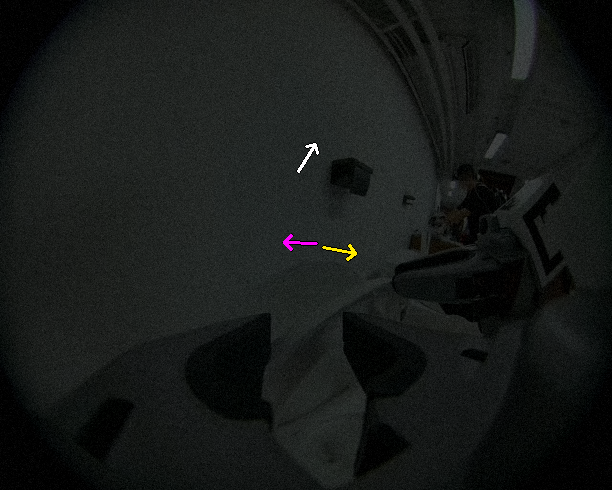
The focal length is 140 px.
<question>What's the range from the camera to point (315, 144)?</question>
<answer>472 mm</answer>
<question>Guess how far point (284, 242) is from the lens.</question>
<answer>498 mm</answer>
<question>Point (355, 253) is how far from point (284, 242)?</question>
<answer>506 mm</answer>
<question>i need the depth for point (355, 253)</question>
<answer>837 mm</answer>
